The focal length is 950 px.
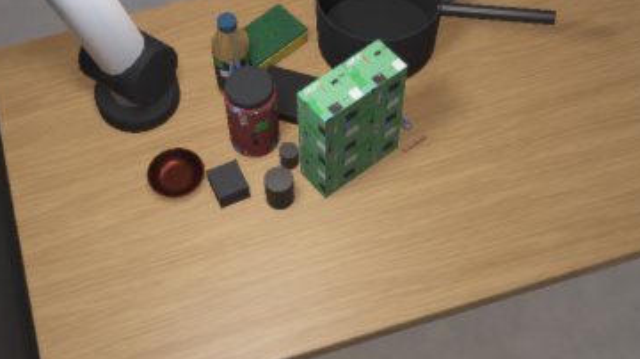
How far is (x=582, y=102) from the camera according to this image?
150.9cm

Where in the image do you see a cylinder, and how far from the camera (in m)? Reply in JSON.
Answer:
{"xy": [280, 187], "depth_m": 1.371}

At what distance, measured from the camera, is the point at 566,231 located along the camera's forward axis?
1.40m

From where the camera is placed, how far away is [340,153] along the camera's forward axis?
1346 mm

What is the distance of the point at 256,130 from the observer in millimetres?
1391

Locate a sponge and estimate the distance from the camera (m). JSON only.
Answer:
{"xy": [274, 36], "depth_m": 1.537}

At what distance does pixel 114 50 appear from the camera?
1322 mm

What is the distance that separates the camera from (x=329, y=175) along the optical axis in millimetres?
1374

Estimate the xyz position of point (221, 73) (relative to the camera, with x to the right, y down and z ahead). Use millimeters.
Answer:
(-153, -164, 1465)

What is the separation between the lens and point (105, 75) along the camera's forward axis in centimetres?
139.8

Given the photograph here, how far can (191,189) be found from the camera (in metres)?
1.42

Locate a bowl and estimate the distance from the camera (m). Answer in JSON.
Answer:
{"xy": [175, 173], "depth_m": 1.444}

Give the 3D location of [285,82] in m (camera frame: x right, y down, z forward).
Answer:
(-0.055, -0.154, 1.508)

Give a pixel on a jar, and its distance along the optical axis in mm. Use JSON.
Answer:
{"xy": [251, 111], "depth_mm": 1352}
